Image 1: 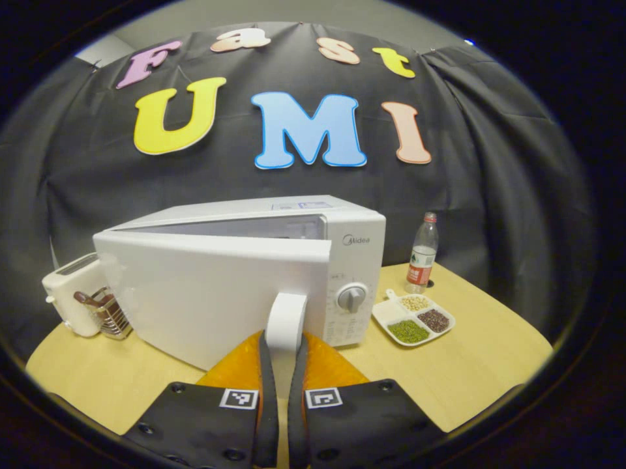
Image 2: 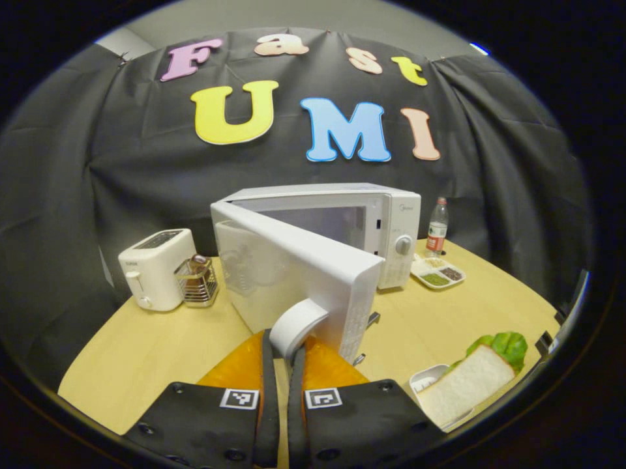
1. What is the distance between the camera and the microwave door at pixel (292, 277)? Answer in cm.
Approximately 15.0 centimeters.
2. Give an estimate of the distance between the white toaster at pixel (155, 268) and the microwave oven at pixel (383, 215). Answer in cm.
Around 53.5 centimeters.
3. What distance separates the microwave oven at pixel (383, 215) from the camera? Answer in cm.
About 44.1 centimeters from the camera.
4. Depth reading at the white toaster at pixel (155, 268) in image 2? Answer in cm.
I'd say 36.9 centimeters.
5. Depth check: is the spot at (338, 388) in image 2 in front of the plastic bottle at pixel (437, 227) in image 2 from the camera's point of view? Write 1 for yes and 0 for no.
1
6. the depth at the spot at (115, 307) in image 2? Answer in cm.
Depth: 58.2 centimeters.
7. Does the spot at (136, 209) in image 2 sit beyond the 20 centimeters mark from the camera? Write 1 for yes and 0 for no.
1
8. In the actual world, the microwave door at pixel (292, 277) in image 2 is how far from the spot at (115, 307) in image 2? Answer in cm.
Estimated: 104.9 centimeters.
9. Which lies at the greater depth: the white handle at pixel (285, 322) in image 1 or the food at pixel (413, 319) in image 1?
That's the food.
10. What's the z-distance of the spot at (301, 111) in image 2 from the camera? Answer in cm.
The depth is 68.2 centimeters.
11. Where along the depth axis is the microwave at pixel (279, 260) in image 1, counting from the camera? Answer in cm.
Roughly 13.1 centimeters.
